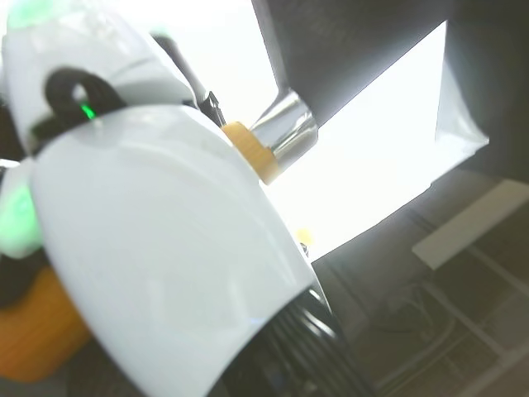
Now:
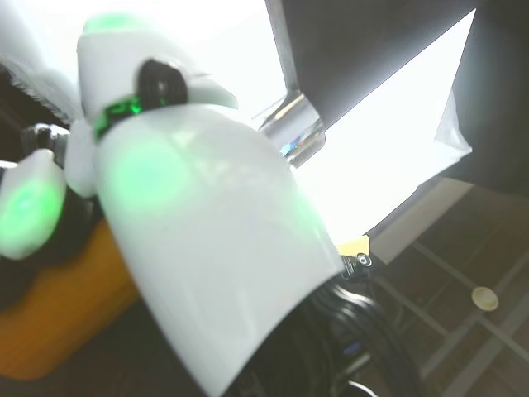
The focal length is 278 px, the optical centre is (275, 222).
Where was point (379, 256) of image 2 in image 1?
[425, 260]
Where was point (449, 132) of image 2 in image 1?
[457, 122]
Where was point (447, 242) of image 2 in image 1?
[513, 250]
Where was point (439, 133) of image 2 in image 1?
[445, 124]
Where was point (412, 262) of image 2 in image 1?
[468, 270]
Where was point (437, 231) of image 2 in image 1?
[501, 236]
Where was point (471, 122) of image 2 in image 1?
[483, 111]
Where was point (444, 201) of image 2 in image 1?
[507, 202]
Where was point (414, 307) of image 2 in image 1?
[466, 319]
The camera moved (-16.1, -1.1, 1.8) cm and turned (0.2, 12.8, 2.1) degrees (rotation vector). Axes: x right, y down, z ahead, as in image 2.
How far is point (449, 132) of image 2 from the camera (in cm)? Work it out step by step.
Match in image 1: (457, 122)
Lens distortion: too large to triangulate
Estimated depth ≈ 61.6 cm
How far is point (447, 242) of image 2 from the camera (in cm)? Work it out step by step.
Match in image 1: (513, 250)
Lens distortion: too large to triangulate
Estimated depth ≈ 214.6 cm
